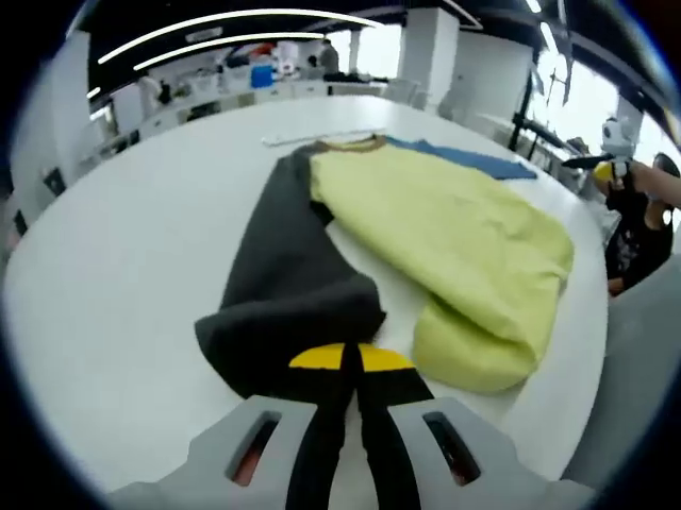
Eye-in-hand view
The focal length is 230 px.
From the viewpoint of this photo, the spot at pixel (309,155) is 12 in away.
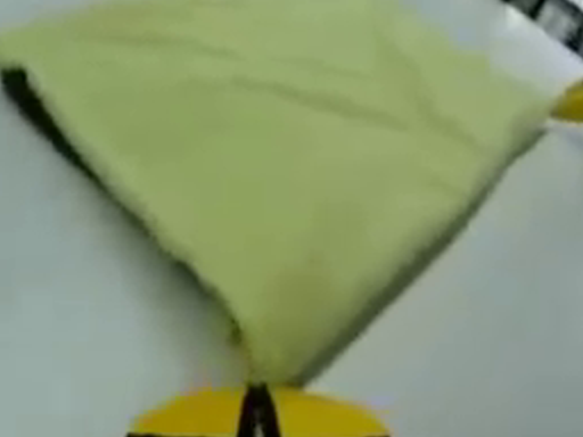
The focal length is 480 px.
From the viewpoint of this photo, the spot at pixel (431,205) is 9 in away.
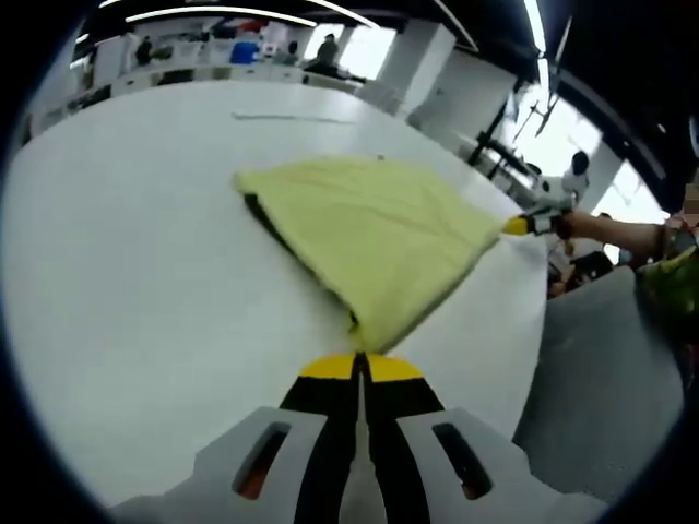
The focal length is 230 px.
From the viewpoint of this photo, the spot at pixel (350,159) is 13 in away.
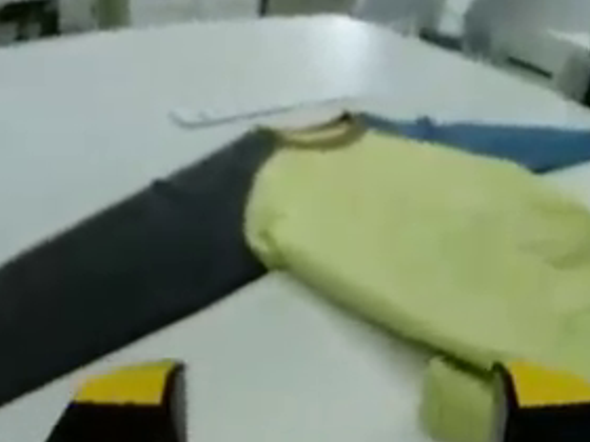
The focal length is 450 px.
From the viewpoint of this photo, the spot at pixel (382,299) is 10 in away.
